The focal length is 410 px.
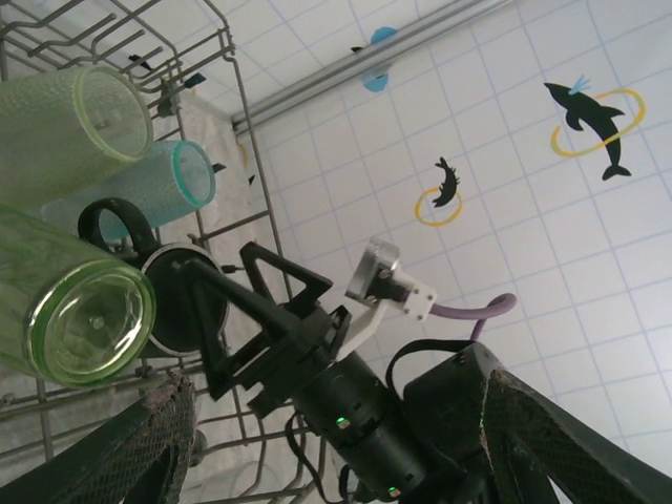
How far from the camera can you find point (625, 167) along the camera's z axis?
2.021 feet

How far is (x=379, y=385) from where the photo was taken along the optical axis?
28.3 centimetres

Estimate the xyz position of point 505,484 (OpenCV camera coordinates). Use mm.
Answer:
(36, 48, 86)

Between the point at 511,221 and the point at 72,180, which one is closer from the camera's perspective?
the point at 72,180

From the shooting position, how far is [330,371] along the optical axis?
266mm

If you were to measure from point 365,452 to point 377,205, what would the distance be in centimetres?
52.3

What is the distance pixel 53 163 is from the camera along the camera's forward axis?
0.775 feet

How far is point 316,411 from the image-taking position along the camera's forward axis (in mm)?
268

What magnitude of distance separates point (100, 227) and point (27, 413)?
0.141m

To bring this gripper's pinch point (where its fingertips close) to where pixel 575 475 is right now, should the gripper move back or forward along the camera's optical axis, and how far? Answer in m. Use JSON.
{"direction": "back", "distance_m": 0.033}

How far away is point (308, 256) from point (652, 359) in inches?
22.53

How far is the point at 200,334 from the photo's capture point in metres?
0.240

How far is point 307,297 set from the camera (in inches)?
13.24

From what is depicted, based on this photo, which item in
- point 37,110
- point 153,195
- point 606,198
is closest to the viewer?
point 37,110

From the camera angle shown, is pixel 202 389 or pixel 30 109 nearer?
pixel 30 109

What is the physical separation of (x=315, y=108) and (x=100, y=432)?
772mm

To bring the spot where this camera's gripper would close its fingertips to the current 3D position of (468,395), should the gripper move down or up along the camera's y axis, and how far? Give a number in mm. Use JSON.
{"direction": "down", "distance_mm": 51}

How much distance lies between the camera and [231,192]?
669 millimetres

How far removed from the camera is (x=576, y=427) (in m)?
0.067

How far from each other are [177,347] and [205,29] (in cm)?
47.4

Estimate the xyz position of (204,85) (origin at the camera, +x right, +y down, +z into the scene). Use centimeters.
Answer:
(-21.6, -27.9, 67.8)

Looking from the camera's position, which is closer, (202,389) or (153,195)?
(153,195)

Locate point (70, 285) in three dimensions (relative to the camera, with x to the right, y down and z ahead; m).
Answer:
(-0.112, 0.013, 0.173)

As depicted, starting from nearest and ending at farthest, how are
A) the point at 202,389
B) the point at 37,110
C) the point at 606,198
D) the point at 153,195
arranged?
the point at 37,110, the point at 153,195, the point at 202,389, the point at 606,198

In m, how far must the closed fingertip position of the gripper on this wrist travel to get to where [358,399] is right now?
0.185

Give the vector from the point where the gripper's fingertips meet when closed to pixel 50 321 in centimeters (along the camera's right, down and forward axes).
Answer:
(-11.7, -0.5, 7.0)

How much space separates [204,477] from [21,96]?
0.368 metres
